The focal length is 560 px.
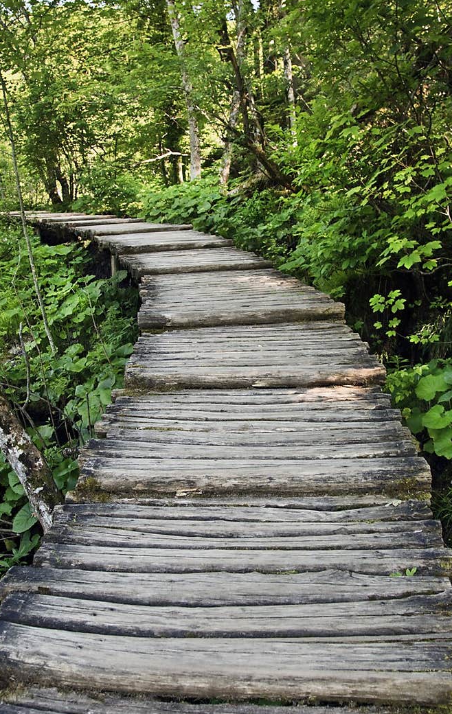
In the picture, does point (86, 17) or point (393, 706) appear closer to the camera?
point (393, 706)

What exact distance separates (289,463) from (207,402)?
3.12ft

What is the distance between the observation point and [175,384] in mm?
4006

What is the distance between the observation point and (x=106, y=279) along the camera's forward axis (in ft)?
29.4

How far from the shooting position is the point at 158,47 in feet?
41.3

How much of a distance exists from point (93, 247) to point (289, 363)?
338 inches

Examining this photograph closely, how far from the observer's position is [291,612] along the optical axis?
6.60ft

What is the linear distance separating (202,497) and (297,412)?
983 millimetres

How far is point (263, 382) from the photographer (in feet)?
12.8

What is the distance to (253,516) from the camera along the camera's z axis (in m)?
2.58

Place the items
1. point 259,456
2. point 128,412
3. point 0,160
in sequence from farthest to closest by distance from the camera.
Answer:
1. point 0,160
2. point 128,412
3. point 259,456

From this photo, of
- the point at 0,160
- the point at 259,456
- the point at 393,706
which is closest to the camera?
the point at 393,706

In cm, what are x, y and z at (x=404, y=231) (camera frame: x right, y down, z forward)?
(161, -113, 514)

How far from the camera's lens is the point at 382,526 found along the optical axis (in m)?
2.45

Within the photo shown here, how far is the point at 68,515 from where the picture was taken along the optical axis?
8.68ft

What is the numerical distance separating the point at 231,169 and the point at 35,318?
655cm

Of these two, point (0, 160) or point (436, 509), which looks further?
point (0, 160)

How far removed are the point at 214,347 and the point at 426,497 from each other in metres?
2.35

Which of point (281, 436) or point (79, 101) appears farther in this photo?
point (79, 101)

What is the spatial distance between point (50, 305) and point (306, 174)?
388cm

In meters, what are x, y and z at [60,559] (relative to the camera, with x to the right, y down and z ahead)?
(-0.71, 0.87, 2.33)

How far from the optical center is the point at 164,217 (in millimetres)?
11349

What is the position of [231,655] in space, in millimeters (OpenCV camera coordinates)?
(19, 1010, 1839)
